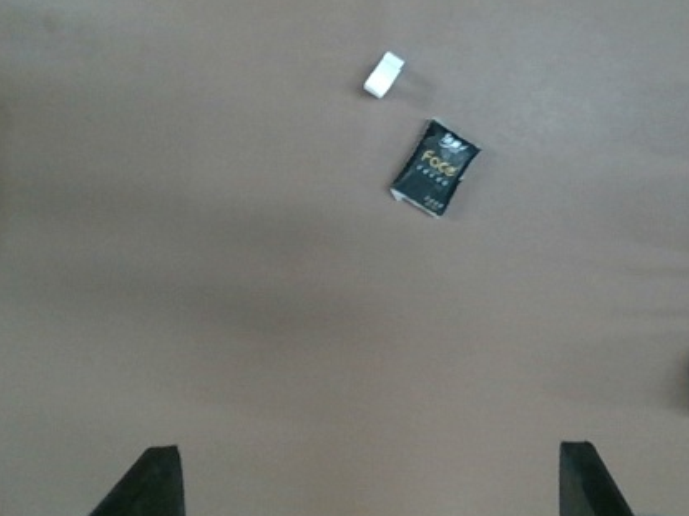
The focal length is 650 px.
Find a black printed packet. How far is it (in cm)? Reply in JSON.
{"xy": [437, 165], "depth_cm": 57.8}
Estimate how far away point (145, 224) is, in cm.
61.0
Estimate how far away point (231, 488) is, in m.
0.640
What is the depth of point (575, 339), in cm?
62.0
